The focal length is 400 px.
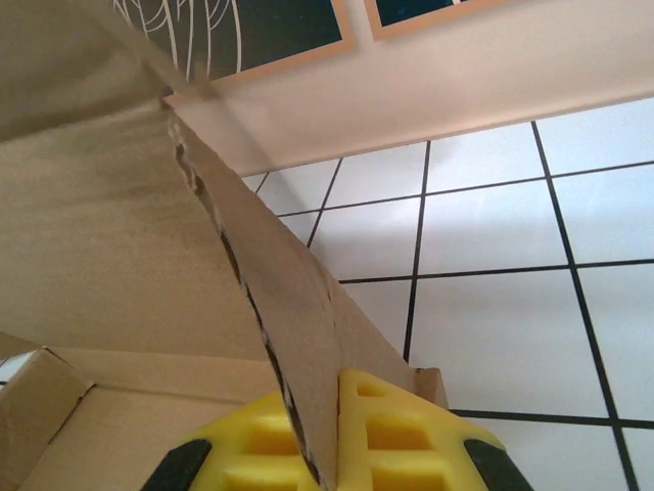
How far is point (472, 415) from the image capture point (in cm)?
20.6

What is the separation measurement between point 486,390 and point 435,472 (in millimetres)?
175

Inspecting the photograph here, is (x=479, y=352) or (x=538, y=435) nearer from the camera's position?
(x=538, y=435)

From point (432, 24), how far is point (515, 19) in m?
0.074

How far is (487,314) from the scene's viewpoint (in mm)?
246

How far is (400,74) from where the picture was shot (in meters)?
0.425

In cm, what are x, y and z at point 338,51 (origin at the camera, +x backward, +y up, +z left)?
(-42.6, 21.0, -1.3)

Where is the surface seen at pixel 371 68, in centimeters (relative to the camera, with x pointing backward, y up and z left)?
(-42.8, 19.3, -4.8)

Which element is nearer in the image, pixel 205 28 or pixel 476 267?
pixel 476 267

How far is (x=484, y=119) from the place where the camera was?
0.429 meters

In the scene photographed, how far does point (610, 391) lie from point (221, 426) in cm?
20.1

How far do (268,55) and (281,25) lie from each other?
0.120ft

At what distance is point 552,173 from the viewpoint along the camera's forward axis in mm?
322

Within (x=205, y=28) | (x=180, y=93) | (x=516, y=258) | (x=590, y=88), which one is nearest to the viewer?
(x=516, y=258)

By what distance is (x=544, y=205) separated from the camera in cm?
29.9

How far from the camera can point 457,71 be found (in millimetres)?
409

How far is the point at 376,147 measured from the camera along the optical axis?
1.585ft
